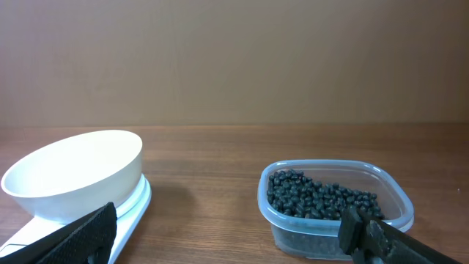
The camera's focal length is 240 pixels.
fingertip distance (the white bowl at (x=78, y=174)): 38.2 centimeters
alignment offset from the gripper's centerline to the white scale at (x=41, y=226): Left: 26.0 centimeters; down: 17.9 centimeters
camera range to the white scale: 32.0 centimeters
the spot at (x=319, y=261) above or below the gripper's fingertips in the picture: Below
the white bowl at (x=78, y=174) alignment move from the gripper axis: Left: 25.1 centimeters; down: 15.2 centimeters
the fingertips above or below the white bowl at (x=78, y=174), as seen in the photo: Below
